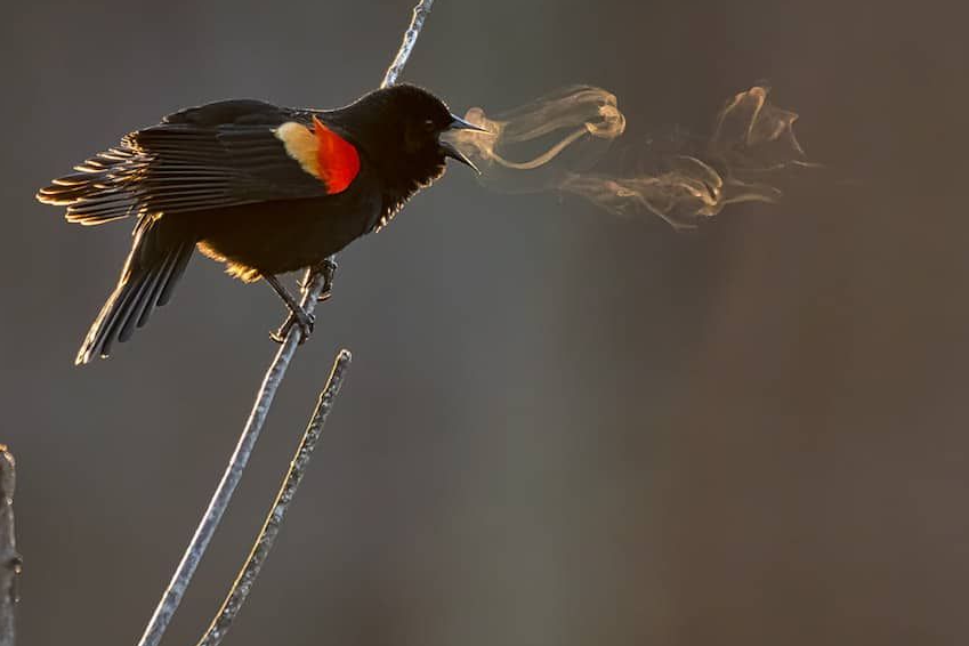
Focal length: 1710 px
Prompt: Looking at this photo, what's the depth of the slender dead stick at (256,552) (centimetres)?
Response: 61.4 cm

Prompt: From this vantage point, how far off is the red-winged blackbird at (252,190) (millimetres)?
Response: 761 mm

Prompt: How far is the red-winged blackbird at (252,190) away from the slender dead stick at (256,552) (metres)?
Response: 0.203 m

